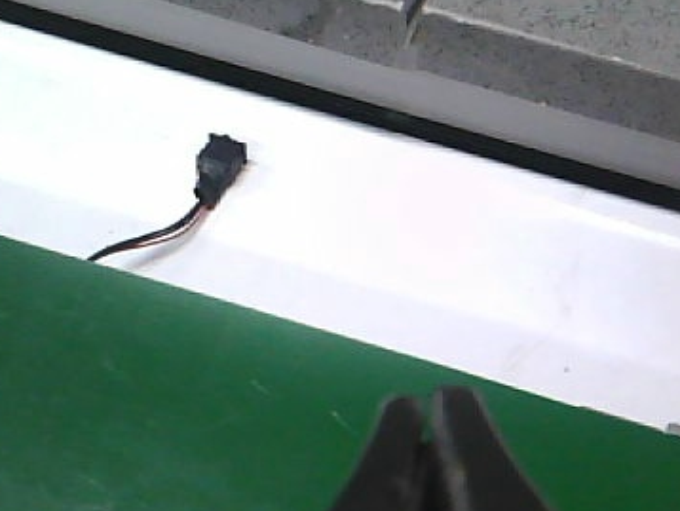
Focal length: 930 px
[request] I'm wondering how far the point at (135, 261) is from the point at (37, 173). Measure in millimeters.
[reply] 79 mm.
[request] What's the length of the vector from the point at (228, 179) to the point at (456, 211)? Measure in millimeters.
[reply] 121 mm.
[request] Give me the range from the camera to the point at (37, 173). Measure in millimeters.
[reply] 497 mm.
